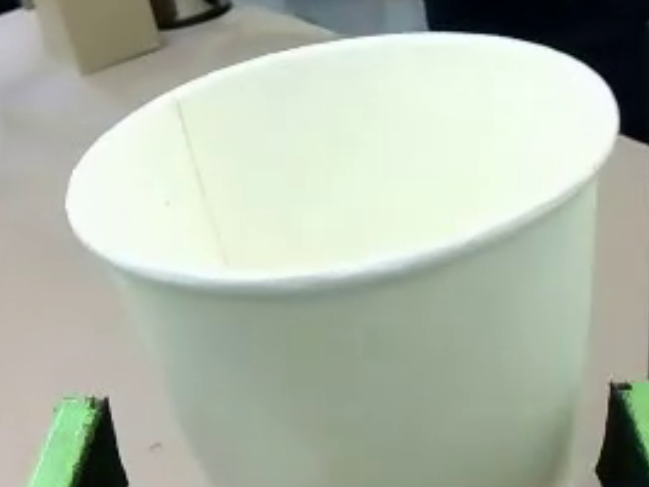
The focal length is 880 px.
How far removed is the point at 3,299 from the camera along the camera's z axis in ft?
1.44

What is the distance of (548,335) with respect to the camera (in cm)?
12.5

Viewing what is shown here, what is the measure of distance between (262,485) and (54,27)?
2.445 feet

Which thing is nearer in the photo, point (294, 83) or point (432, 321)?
point (432, 321)

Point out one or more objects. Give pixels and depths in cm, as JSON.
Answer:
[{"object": "white paper cup", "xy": [349, 291], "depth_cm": 10.7}]

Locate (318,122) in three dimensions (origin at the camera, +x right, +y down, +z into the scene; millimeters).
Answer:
(-1, -24, 177)

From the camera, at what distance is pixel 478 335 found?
11.6 cm

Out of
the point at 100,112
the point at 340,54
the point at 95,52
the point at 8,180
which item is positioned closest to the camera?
the point at 340,54

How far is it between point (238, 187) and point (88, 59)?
64.2 centimetres

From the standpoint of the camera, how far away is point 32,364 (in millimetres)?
385

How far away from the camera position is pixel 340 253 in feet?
0.60

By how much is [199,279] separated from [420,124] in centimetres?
7.7

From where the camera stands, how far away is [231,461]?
13.4 cm

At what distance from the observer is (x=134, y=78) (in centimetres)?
72.4

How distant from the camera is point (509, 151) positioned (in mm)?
163

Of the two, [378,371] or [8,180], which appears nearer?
[378,371]

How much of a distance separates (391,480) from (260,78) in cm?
8.5

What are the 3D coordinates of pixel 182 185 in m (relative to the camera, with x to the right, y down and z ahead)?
(-0.027, -0.011, 0.166)
